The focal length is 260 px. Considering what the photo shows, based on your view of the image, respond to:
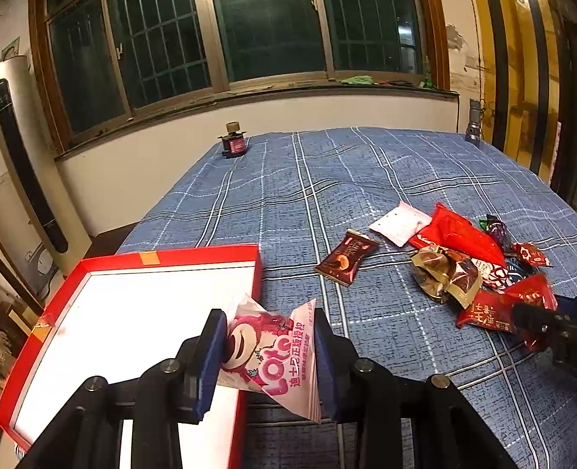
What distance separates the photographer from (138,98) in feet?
4.456

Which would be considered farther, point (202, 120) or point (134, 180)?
point (134, 180)

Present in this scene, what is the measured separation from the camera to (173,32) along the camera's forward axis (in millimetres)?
1170

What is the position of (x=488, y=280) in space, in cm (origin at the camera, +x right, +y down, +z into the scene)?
(21.8, 4.5, 22.0)

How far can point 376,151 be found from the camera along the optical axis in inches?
18.57

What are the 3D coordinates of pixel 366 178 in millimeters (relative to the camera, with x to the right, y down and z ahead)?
(128, -93, 413)

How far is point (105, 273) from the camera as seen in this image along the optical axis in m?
0.289

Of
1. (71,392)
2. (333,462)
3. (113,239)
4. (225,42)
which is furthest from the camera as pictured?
(225,42)

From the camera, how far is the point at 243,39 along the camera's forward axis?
1.187m

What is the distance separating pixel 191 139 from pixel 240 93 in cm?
38.5

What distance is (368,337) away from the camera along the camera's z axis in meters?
0.207

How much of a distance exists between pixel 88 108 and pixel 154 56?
1.964ft

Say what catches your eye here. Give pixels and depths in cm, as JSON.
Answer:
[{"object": "white packet", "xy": [400, 224], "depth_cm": 30.4}, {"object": "small dark bottle", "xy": [232, 143], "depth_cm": 63.2}, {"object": "dark brown packet", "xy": [344, 257], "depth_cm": 28.2}]

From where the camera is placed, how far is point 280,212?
1.258ft

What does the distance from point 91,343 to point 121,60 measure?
1769 millimetres

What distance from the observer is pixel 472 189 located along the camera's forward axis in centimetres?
36.2

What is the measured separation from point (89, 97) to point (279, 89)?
4.382ft

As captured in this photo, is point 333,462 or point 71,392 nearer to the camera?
point 333,462
